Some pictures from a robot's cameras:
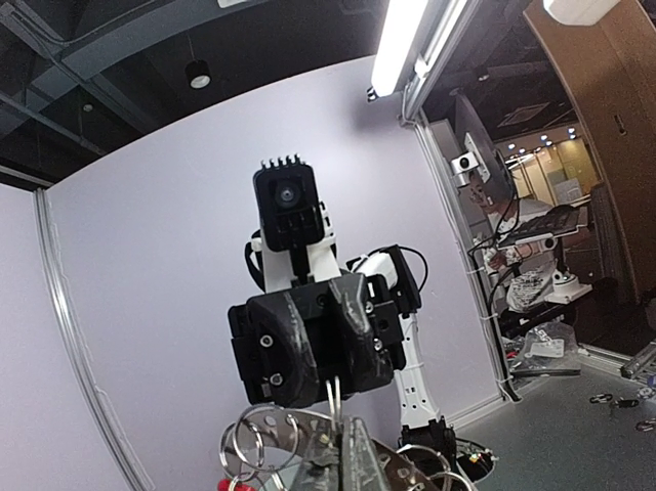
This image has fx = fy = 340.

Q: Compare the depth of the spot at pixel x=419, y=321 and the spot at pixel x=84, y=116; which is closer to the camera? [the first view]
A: spot at pixel x=419, y=321
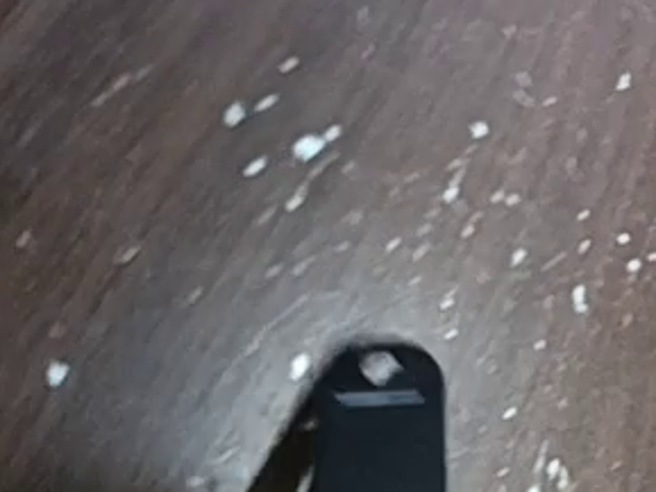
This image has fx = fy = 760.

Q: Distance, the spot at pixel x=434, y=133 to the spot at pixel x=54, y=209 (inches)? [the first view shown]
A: 40.9
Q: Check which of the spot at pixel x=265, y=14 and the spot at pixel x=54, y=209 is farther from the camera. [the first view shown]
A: spot at pixel x=265, y=14
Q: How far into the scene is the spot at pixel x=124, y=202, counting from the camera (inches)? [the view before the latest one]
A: 29.4
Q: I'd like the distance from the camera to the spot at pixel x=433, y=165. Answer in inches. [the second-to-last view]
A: 30.0
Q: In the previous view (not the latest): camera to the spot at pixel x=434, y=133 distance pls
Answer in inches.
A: 29.9
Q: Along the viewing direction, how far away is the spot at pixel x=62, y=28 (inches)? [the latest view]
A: 4.7
